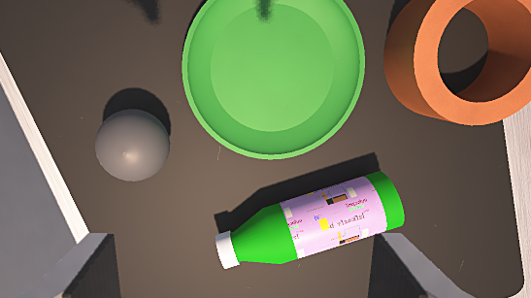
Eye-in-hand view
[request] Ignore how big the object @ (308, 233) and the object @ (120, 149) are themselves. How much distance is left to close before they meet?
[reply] 76mm
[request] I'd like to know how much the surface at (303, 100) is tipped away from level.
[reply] 0°
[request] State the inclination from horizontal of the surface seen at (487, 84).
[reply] 90°
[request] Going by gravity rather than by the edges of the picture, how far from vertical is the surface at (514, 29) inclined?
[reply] 0°
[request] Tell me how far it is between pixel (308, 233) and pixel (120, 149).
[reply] 158mm
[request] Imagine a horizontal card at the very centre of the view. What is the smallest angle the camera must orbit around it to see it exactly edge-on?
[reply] 74°
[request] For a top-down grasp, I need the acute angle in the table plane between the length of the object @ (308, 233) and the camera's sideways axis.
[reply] 16°
